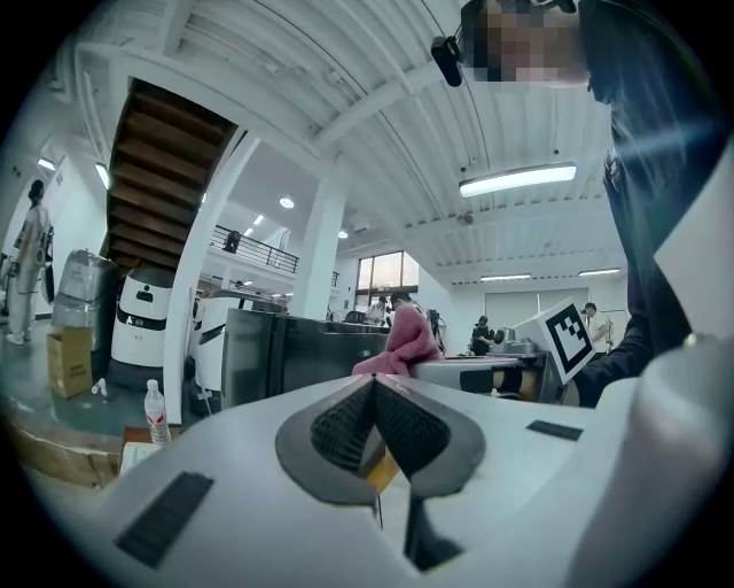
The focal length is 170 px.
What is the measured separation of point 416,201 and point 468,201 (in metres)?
0.72

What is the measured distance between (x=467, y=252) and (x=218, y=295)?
163.27 inches

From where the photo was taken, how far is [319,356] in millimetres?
315

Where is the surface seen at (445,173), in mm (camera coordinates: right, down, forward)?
(862, -1320, 1687)

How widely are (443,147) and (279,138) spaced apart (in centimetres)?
154.6

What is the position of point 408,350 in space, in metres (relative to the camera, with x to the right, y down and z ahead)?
(0.035, 0.057, 0.151)

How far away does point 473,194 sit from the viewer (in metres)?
1.50

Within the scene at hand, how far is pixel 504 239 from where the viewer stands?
2.72 m

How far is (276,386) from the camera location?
0.25 m

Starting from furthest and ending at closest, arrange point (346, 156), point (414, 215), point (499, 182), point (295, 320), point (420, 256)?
point (420, 256)
point (414, 215)
point (346, 156)
point (499, 182)
point (295, 320)

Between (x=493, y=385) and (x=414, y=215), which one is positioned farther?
(x=414, y=215)

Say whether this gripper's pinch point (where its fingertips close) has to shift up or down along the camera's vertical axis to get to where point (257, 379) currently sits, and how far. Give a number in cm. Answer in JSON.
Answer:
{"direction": "down", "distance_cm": 11.9}

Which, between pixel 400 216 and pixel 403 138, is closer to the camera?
pixel 403 138

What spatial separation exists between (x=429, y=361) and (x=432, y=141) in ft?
6.49

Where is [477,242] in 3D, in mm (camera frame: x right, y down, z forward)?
(2097, -896, 3019)

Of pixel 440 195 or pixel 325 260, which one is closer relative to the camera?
pixel 325 260

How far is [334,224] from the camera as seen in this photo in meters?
1.54

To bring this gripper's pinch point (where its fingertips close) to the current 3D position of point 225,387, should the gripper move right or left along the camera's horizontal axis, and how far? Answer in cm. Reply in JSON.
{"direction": "left", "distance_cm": 43.8}

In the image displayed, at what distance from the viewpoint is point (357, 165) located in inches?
69.05

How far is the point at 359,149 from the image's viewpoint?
154.2 centimetres

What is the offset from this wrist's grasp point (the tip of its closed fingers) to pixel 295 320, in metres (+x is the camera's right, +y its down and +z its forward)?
(-0.138, 0.002, 0.171)

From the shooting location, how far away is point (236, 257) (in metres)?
5.35

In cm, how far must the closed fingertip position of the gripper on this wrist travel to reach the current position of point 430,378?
7.0

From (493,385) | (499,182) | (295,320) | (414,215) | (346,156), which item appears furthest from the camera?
(414,215)

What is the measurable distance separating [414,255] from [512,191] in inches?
80.45

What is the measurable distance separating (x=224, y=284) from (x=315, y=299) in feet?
19.96

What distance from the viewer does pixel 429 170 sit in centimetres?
168.8
